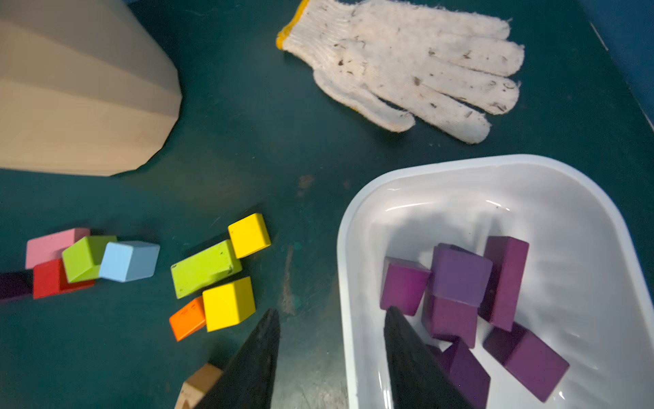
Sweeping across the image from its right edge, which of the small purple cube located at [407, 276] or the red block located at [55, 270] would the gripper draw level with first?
the small purple cube
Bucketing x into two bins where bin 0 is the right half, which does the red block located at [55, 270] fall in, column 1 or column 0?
column 1
